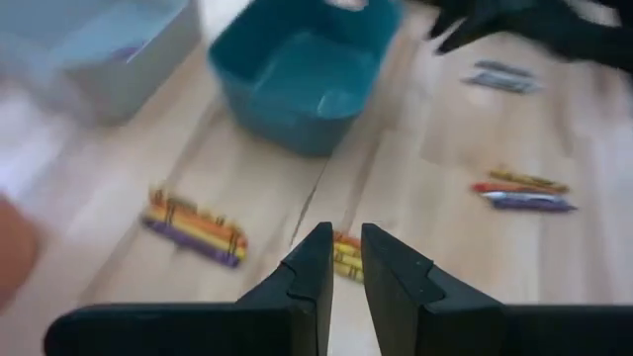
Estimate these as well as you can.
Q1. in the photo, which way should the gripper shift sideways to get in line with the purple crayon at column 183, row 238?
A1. Left.

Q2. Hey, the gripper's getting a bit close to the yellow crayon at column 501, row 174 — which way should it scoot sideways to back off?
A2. Left.

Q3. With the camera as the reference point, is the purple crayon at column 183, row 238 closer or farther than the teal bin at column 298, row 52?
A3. Closer.

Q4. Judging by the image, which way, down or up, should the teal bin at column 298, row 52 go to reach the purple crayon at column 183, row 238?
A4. Down.

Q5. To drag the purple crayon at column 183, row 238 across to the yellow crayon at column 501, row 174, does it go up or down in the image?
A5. Up.

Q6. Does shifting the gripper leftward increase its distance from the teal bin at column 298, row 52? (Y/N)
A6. N.

